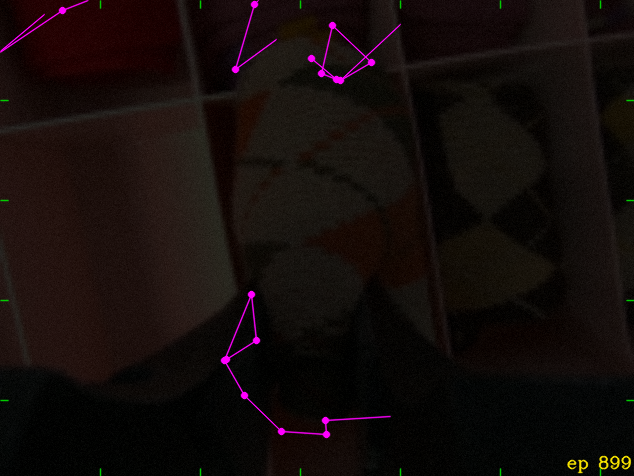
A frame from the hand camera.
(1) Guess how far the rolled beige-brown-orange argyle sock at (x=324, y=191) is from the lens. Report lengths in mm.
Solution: 111 millimeters
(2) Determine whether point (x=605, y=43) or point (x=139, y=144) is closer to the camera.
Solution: point (x=605, y=43)
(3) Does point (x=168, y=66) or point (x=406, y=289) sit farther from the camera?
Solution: point (x=168, y=66)
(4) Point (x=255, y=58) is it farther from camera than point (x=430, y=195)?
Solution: no
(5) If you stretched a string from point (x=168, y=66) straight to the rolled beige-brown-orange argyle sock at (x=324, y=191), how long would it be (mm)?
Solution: 102 millimeters
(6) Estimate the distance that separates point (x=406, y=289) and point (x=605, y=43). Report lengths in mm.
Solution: 106 millimeters
